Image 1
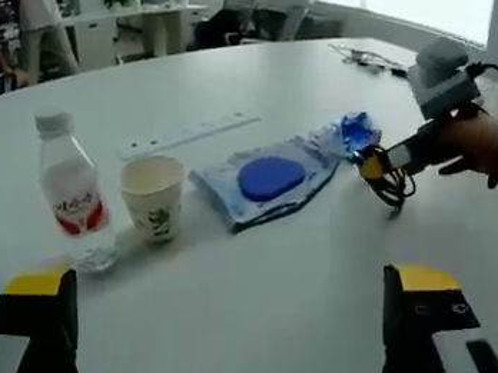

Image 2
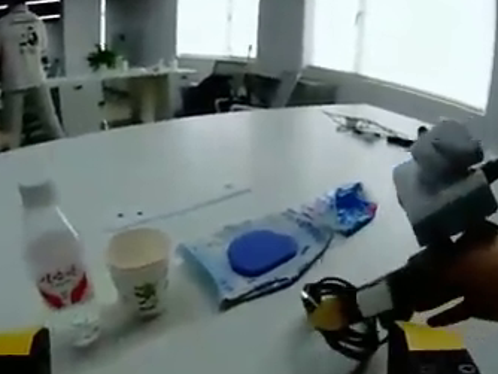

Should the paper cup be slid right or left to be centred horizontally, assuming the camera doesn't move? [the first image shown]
right

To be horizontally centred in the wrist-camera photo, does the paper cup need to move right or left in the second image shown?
right

